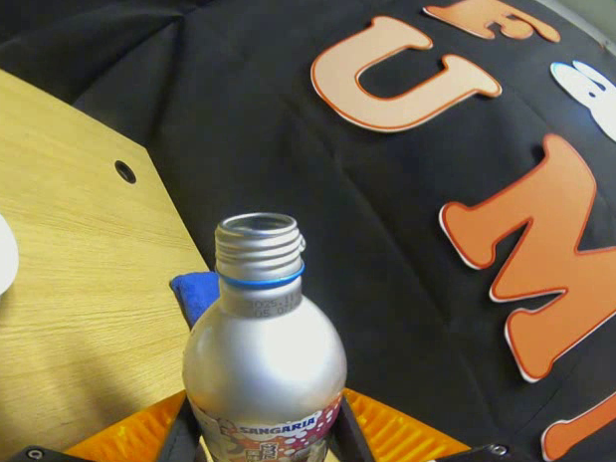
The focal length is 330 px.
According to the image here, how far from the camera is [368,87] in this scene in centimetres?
51.5

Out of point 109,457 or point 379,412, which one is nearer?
point 109,457

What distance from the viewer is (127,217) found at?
43.4cm

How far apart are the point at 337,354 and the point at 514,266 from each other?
0.432 metres

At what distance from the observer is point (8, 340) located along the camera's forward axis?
139 millimetres

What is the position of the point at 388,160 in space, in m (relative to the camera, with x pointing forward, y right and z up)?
(0.482, 0.128, 0.125)

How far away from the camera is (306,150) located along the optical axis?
516 mm

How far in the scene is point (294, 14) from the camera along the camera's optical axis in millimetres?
594

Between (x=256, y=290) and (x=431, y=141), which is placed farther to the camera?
(x=431, y=141)

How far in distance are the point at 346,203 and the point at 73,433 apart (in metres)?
0.471

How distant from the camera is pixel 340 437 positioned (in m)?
0.105

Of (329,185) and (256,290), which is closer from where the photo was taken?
(256,290)

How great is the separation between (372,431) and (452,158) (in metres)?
0.471

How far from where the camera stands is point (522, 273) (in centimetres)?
40.3

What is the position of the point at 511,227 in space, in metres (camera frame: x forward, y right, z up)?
(0.420, 0.313, 0.012)

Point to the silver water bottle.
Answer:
(265, 354)

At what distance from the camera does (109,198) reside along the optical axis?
0.423 m

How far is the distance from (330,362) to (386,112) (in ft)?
1.648
